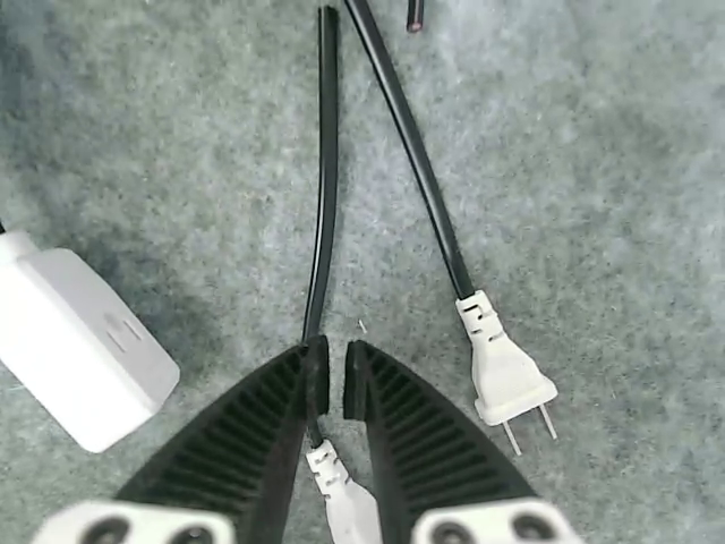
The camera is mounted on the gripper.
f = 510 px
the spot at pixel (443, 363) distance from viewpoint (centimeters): 17
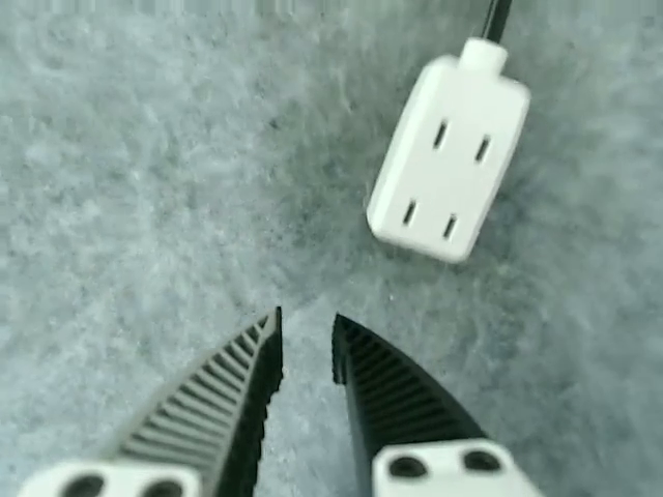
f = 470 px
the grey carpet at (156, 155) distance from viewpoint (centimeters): 13
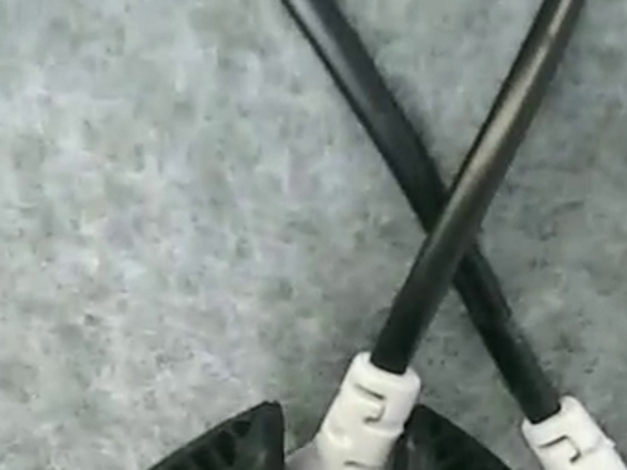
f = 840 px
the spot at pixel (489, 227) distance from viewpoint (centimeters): 12
